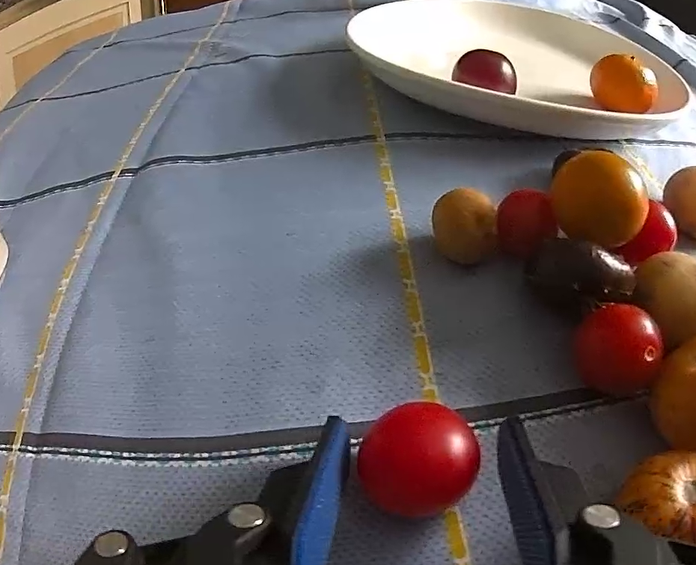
Work out how far the spot at 109,372 is from the camera's viewpoint.
Answer:
Around 15.7 cm.
I want to know how far the spot at 408,411 is from the spot at 542,315.
Answer:
Around 7.8 cm, point to point.
Which object lies further away from the lens, the spot at 382,536 or the spot at 542,315?
Answer:
The spot at 542,315, by depth.
Camera-to-spot at 165,456 range?
Answer:
Estimated at 13.4 cm.
what's the real distance the spot at 382,536 to the spot at 165,456
Answer:
Around 7.3 cm.
Which one is less deep in the scene, the spot at 35,195 or the spot at 91,293?
Answer:
The spot at 91,293 is the nearer one.
Let me know the depth of the spot at 408,411.
Answer:
The spot at 408,411 sits about 11.3 cm away.
